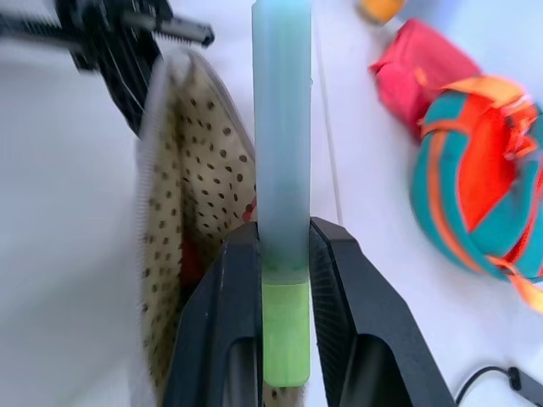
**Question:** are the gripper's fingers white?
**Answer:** no, they're black

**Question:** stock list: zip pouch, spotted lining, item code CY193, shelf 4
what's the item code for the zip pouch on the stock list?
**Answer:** CY193

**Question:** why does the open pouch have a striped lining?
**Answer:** it's spotted, not striped

**Question:** Has the spot at pixel (x=110, y=72) got more than 10 centimeters of space between it and the camera?
**Answer:** Yes.

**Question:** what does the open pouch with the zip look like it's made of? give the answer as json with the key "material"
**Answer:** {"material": "fabric"}

